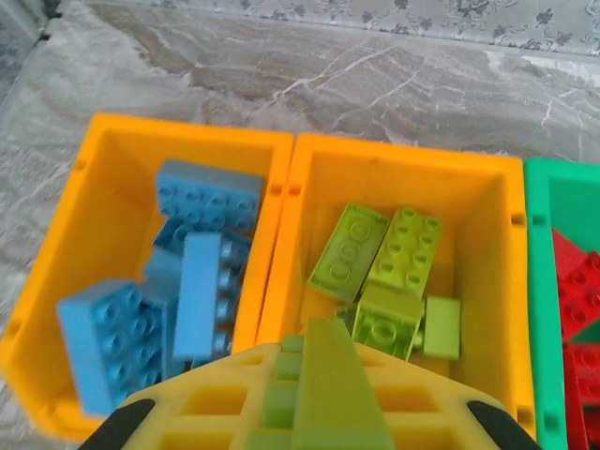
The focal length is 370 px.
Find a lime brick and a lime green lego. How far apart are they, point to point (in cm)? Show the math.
Lime brick: pixel (388, 314), depth ≈ 19.4 cm
Lime green lego: pixel (342, 266), depth ≈ 23.7 cm
Offset across the image ≈ 2.9 cm
Depth offset = 23.7 - 19.4 = 4.3 cm
Total distance = √(offset across the image² + depth offset²) = √(2.9² + 4.3²) = 5.2 cm
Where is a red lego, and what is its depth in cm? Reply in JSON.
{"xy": [569, 257], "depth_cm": 20.2}
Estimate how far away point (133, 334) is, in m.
0.191
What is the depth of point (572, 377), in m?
0.202
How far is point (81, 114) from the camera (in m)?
0.311
